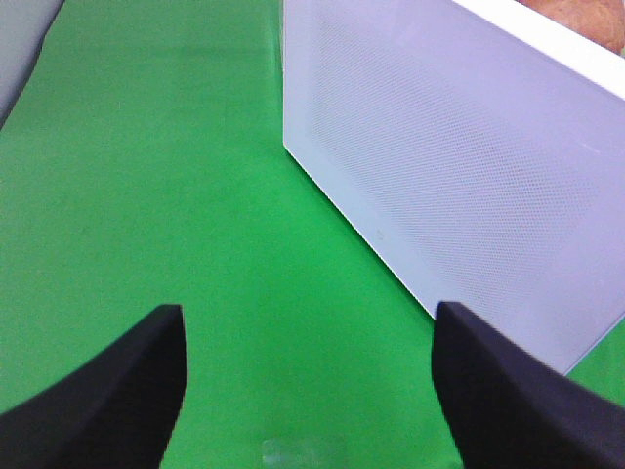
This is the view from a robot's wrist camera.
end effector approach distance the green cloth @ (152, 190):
0.384 metres
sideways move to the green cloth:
Left: 0.160 metres
